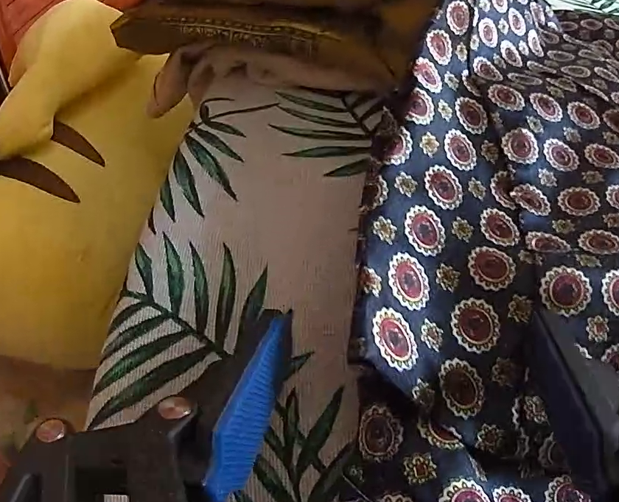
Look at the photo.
**Find the depth of point (519, 351). Use millimetres. Answer in JSON.**
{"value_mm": 113}

**Compute the depth of point (517, 310) in camera coordinates. Use millimetres. Answer in JSON.**
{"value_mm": 119}

**In this photo, does point (487, 12) lie less than 80 millimeters from the point the shot was taken from? Answer in JSON.**
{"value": false}

**which is deeper point (567, 447) or point (155, 10)
Answer in JSON.**
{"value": "point (155, 10)"}

**Let me check the distance from point (155, 10) to point (219, 126). Use millimetres. Answer in JSON.**
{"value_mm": 67}

**How far are point (519, 351) and point (517, 310) from each other in millimetres? Answer in JSON.**
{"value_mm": 12}

**Can you estimate how far point (567, 447) is from point (487, 12) in millimetres? Answer in JSON.**
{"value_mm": 181}

**Need depth of point (219, 126) from the camera. Use millimetres. Answer in JSON.**
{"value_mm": 187}

